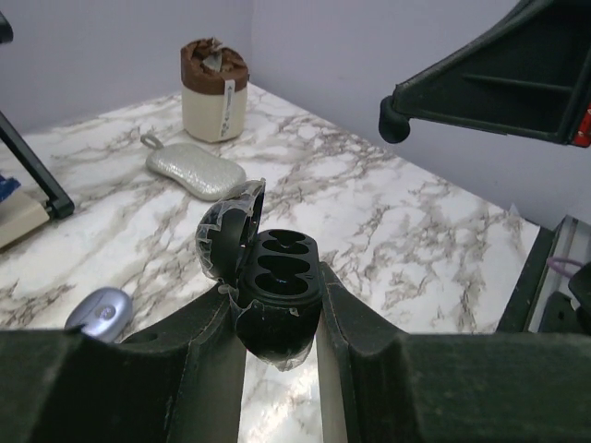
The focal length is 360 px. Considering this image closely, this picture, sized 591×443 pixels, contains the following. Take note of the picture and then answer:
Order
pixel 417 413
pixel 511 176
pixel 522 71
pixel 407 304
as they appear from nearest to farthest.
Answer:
pixel 417 413 → pixel 522 71 → pixel 407 304 → pixel 511 176

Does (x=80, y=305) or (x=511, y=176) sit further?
(x=511, y=176)

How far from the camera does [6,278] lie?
14.84 inches

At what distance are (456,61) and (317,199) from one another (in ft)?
1.243

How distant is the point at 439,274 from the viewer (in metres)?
0.474

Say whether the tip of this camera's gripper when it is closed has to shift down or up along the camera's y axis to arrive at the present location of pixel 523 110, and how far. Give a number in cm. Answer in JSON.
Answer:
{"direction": "up", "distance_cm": 7.8}

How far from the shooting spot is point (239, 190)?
0.112 m

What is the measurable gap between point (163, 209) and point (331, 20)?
49.8 centimetres

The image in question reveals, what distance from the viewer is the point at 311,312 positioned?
0.301 feet

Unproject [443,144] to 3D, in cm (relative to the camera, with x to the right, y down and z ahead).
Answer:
(27.3, -15.3, 67.5)

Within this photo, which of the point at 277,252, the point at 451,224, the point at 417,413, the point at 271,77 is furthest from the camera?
the point at 271,77

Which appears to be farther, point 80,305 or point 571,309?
point 571,309

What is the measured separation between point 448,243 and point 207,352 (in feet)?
1.753

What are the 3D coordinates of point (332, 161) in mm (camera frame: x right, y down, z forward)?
(62, -115, 644)

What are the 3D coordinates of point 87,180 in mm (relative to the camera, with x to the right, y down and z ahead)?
(-300, -65, 510)

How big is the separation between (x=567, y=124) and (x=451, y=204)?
444 mm

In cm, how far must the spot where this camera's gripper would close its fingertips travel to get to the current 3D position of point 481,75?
14.2

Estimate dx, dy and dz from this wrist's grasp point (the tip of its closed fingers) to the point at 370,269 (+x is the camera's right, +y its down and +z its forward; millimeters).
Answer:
(99, 36, 314)

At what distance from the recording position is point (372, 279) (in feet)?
1.483

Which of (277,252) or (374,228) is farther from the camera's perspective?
(374,228)

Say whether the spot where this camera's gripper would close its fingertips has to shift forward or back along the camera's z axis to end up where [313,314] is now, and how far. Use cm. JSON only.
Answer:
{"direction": "back", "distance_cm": 5.9}

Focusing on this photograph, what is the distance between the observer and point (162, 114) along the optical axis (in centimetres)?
67.7

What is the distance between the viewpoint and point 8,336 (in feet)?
0.114

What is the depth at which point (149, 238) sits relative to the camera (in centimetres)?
44.8

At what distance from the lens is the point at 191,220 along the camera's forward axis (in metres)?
0.482

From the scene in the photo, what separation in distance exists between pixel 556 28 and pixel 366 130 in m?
0.605

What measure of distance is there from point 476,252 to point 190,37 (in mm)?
662
